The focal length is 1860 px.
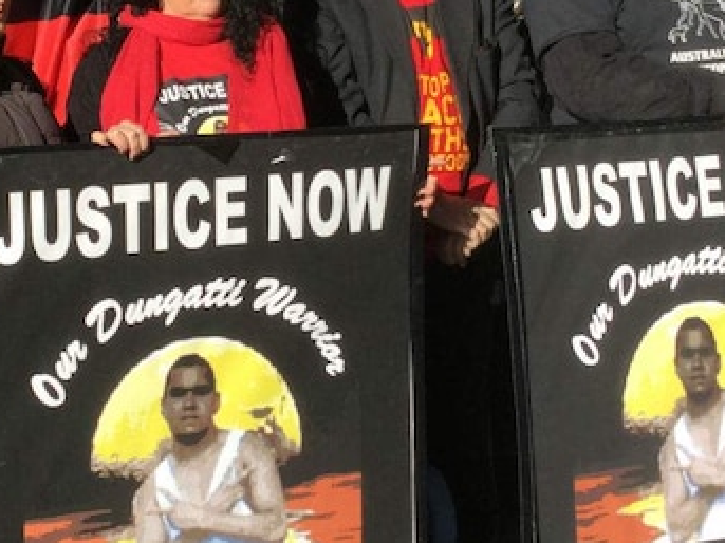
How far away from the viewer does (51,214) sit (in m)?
3.45

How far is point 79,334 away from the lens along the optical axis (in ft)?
11.5

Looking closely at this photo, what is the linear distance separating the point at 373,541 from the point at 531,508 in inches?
13.4

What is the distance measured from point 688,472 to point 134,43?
1489 mm

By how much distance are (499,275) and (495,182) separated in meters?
0.88

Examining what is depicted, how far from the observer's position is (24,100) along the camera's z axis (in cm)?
364

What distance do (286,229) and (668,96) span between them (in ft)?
3.27

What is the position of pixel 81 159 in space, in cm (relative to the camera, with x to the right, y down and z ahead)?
(-53, -21, 346)

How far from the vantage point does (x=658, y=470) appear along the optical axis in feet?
13.0

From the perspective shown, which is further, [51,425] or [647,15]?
[647,15]

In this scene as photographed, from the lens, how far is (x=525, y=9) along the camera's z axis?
4503 mm

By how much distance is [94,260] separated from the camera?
3.51 meters

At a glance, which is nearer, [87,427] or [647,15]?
[87,427]

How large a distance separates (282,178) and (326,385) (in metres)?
0.44

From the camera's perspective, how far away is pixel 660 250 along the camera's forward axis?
3901mm

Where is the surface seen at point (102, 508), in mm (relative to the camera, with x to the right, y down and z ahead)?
(-504, 460, 3576)

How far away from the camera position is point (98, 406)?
11.6 feet

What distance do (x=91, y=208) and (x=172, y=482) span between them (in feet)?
1.88

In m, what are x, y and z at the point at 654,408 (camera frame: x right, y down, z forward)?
(0.61, 0.29, 3.93)

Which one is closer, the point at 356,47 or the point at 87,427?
the point at 87,427

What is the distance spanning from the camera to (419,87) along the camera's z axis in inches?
171
